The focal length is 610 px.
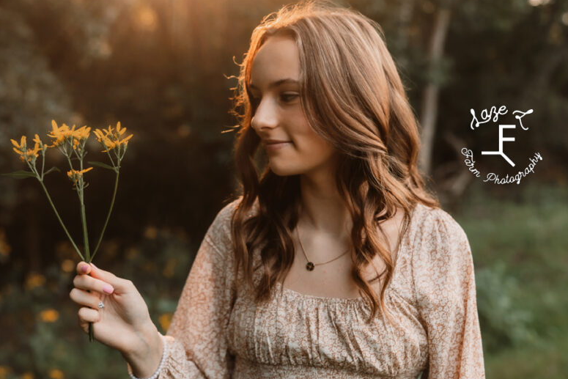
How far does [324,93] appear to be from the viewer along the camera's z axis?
1430mm

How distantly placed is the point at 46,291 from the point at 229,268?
17.2 feet

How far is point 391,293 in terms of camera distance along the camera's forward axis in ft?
4.88

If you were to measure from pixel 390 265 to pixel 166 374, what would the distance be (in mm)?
603

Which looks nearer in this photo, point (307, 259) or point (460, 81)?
point (307, 259)

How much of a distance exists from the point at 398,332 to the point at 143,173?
7054 mm

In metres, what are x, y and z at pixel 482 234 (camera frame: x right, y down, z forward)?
(2.66, 0.61, 8.32)

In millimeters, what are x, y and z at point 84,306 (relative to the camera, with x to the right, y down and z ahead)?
(-427, 249, 1311)

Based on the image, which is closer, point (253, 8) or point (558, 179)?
point (253, 8)

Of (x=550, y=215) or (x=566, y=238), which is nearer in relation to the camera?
(x=566, y=238)

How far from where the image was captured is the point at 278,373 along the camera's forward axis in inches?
59.1

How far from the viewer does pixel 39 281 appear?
6024mm

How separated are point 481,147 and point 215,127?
5263 mm

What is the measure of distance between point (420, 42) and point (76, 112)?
4084 mm

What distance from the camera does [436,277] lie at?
1506mm

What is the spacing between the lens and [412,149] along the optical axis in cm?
167

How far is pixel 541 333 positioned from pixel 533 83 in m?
7.55

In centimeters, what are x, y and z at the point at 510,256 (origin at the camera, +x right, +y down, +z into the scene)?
(267, 78, 733)

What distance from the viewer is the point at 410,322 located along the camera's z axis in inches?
58.7

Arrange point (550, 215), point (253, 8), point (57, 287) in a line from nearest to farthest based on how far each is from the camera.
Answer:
point (253, 8)
point (57, 287)
point (550, 215)

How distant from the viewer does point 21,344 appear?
16.8ft

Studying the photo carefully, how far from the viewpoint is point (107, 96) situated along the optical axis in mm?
6983

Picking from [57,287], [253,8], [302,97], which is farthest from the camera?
[57,287]
